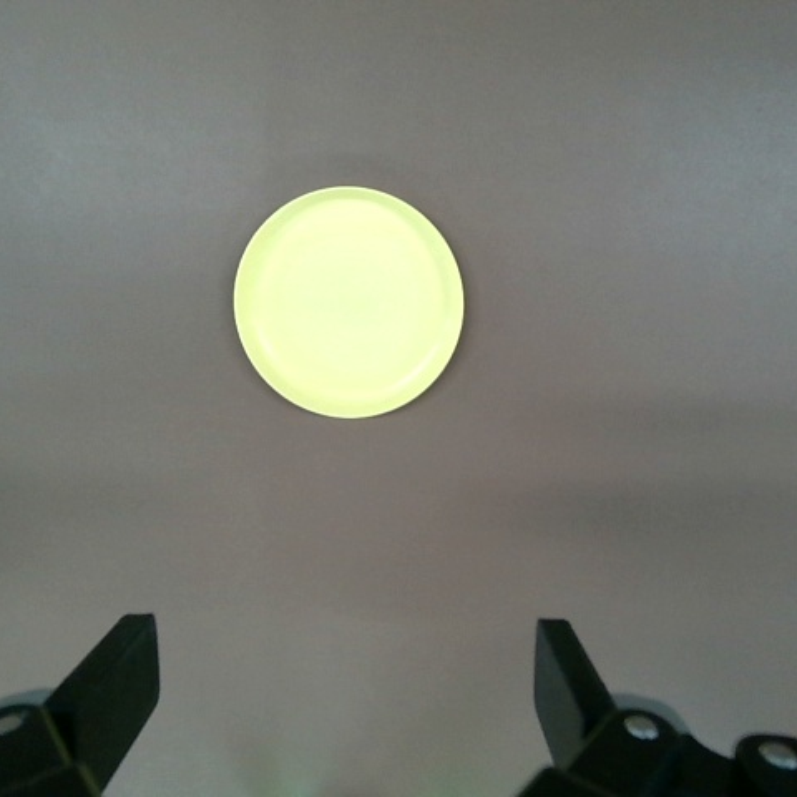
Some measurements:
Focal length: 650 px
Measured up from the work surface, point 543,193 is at 0.0 in.
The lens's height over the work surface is 21.0 in.
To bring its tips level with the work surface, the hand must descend 15.2 in.
